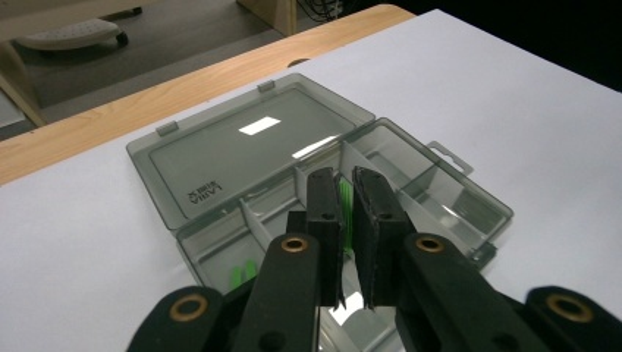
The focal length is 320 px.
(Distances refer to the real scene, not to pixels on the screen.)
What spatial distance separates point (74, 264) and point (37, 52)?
1.84m

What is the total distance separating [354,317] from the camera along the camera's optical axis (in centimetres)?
21.4

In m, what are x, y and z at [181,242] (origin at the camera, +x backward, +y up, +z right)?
(-0.213, -0.045, -0.087)

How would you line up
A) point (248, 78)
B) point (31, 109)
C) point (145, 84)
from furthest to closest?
point (145, 84) > point (31, 109) > point (248, 78)

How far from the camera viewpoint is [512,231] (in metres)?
0.26

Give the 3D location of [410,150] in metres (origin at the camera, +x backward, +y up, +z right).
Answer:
(-0.269, 0.022, 0.083)

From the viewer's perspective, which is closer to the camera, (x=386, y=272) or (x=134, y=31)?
(x=386, y=272)

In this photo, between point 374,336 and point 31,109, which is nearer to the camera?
point 374,336

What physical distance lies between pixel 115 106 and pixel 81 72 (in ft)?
4.45

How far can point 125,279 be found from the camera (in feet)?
0.75

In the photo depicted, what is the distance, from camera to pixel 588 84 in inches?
15.23

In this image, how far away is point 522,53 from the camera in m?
0.43

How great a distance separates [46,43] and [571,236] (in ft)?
6.20

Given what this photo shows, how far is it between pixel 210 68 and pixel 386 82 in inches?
9.38

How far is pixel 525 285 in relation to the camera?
0.753 ft

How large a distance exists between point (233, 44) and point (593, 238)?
1613 millimetres

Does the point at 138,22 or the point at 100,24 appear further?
the point at 138,22

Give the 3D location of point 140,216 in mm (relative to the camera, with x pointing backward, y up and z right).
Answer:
(-263, -33, -142)

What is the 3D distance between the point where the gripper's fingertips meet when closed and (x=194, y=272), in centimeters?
14.1

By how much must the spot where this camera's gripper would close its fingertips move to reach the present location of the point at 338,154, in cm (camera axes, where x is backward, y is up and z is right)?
(-16.0, 2.6, 1.3)

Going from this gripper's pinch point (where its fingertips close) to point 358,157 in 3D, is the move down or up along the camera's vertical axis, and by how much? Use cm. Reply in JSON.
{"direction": "up", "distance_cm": 2.2}

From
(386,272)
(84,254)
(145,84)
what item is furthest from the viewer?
(145,84)

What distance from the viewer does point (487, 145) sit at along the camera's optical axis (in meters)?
0.32

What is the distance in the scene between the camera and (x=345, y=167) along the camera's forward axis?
279mm

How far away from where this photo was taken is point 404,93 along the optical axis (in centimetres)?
37.2

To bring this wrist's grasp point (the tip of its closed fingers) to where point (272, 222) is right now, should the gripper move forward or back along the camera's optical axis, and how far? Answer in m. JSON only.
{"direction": "forward", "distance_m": 0.145}

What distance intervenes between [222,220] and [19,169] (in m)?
0.25
